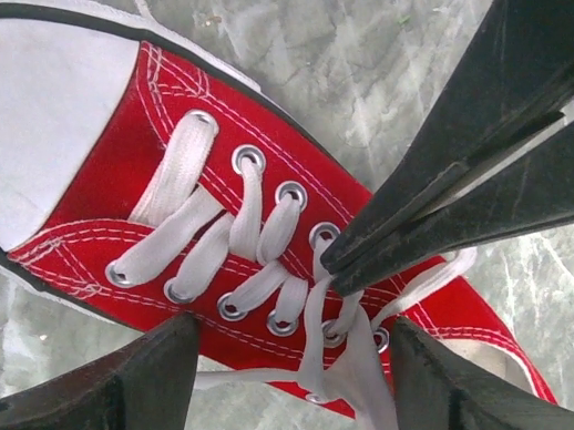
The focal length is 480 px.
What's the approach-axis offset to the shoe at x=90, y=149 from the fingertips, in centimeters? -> about 2.1 centimeters
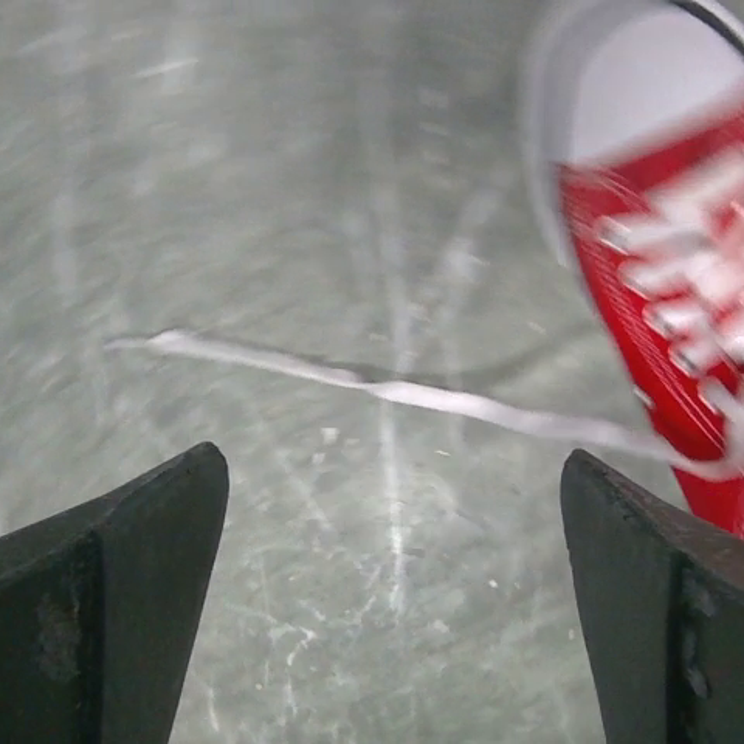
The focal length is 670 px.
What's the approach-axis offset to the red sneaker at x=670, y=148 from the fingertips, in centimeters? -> about 10.9 centimeters
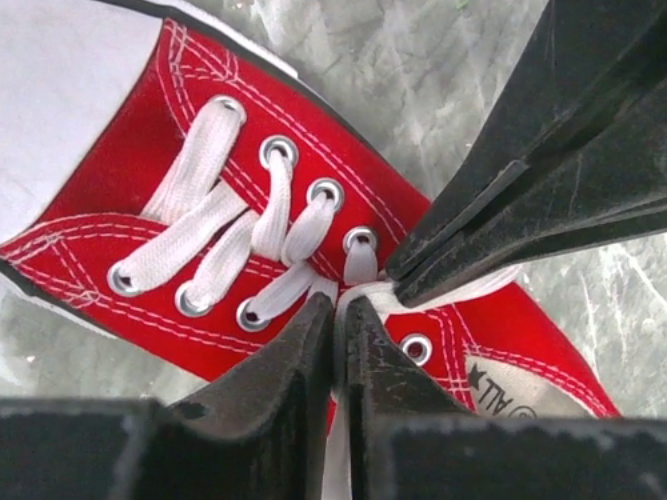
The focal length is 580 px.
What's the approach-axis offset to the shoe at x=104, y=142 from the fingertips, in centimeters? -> about 1.9 centimeters
